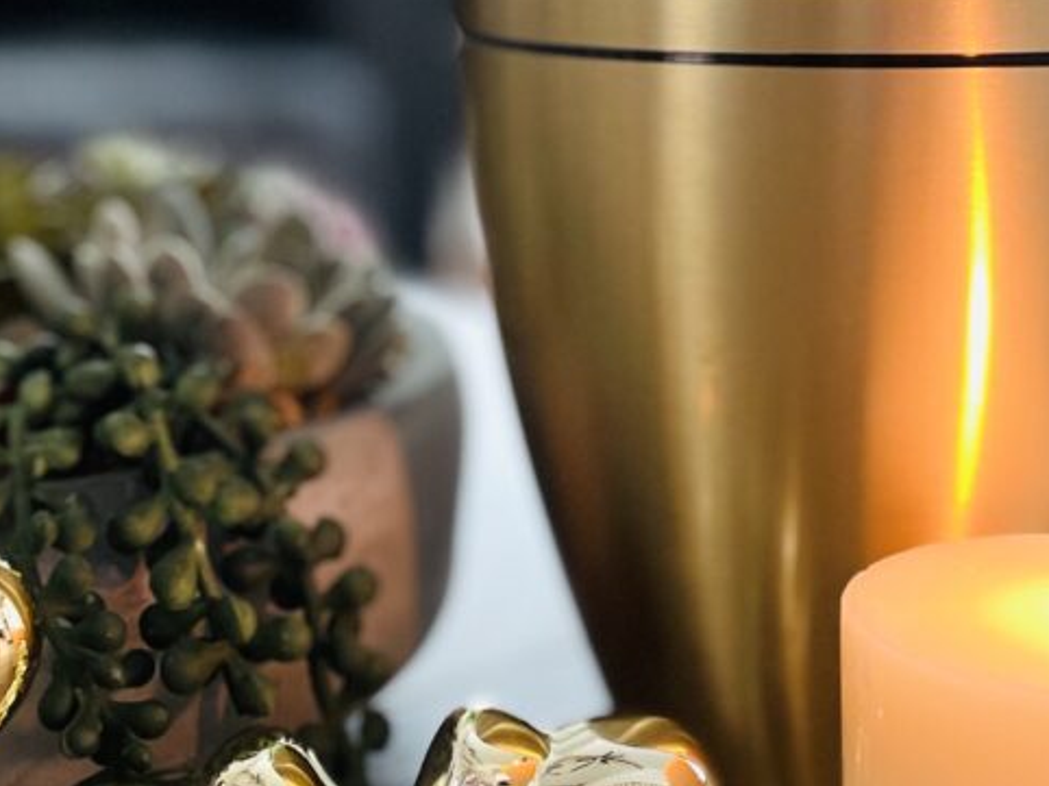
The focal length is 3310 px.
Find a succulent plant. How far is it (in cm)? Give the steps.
Position in the image: (183, 460)
Edge pixels: (146, 767), (170, 168)
Apparent size = √((170 - 146)² + (767 - 168)²) = 599 px
True size ≈ 10.1 cm
Distance = focal length · true size / apparent size = 3310 · 10.1 / 599 = 55.8 cm
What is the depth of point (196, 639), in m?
0.544
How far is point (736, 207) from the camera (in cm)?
55.1
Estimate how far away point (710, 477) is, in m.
0.570
